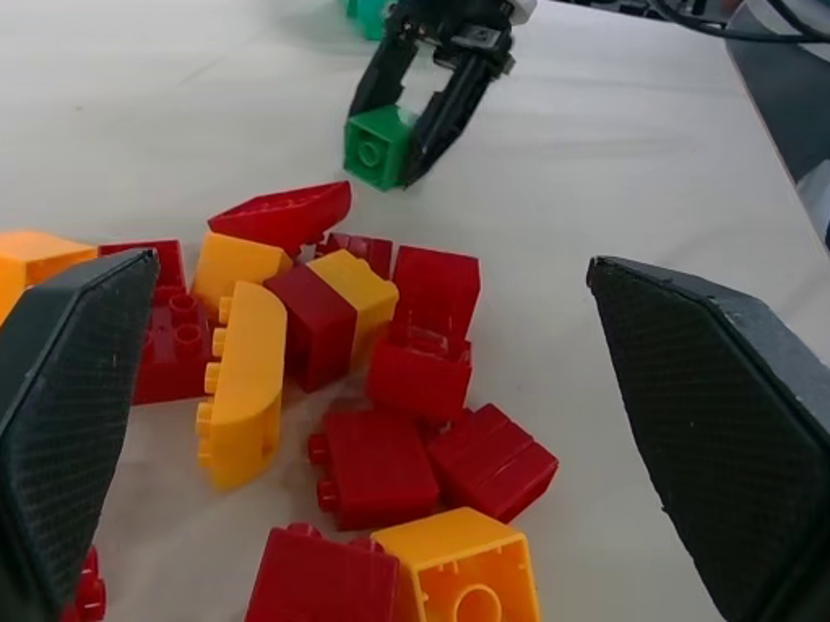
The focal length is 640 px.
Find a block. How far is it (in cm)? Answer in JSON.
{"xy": [380, 145], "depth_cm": 32.2}
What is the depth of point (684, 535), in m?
0.076
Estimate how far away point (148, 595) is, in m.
0.165
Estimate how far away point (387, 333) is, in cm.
22.7
